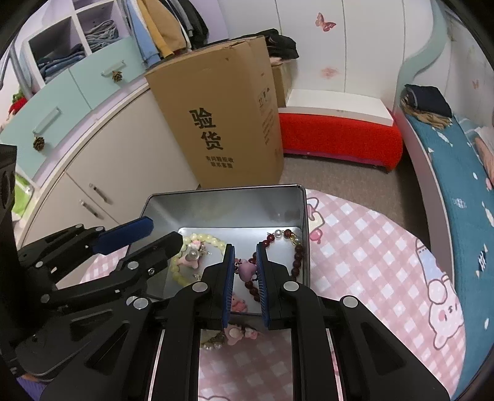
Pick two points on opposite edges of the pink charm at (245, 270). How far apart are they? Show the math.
Actual span ≈ 1.3 cm
Opposite edges: (241, 280), (249, 262)
Apparent span = √((249 - 241)² + (280 - 262)²) = 20 px
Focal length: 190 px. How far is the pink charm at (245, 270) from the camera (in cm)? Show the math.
Distance = focal length × actual span / apparent span = 190 × 1.3 / 20 = 12.3 cm
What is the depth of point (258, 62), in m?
0.58
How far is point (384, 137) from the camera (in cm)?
81.4
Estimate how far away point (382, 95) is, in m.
0.88
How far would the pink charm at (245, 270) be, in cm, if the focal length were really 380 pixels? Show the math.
Distance = focal length × actual span / apparent span = 380 × 1.3 / 20 = 24.7 cm
